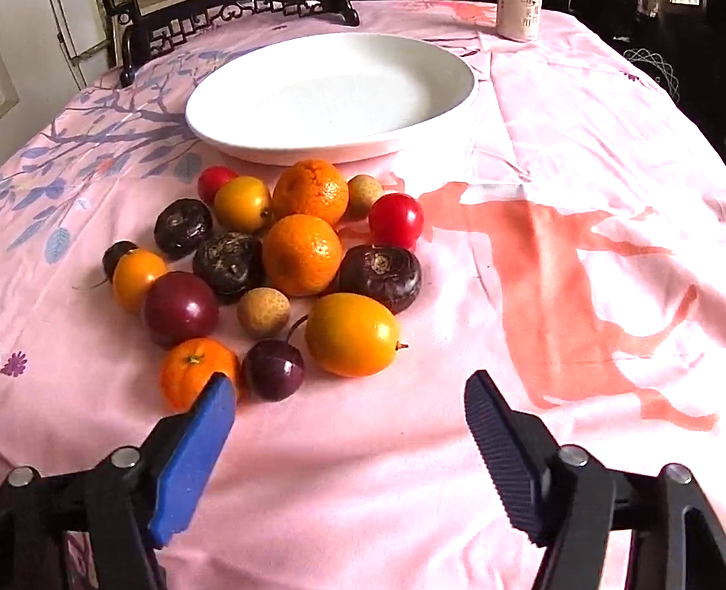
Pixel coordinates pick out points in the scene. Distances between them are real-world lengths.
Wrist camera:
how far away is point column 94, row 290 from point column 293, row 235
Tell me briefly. approx 14.9 centimeters
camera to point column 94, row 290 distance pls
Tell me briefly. Looks like 21.8 centimeters.
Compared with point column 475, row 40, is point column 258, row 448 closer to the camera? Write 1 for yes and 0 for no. 1
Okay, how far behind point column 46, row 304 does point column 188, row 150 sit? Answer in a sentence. That's about 9.5 centimeters.
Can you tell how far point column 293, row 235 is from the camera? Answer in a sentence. It's about 18.8 centimeters away.
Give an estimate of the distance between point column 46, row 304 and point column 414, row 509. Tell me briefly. About 26.3 centimeters.
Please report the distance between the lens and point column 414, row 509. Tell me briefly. Maybe 13.3 centimeters.
